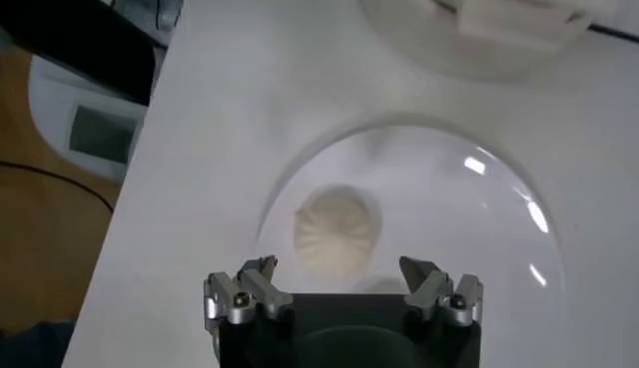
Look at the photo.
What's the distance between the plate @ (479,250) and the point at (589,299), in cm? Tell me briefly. Estimated: 13.1 cm.
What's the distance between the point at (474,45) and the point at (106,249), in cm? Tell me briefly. Estimated: 46.6 cm.
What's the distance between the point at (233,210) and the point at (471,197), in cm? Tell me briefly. Estimated: 25.8 cm.
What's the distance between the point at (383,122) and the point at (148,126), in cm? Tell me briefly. Estimated: 26.0 cm.
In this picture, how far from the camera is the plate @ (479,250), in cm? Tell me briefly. It's 34.9 cm away.
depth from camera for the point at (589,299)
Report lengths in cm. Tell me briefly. It's roughly 35.0 cm from the lens.
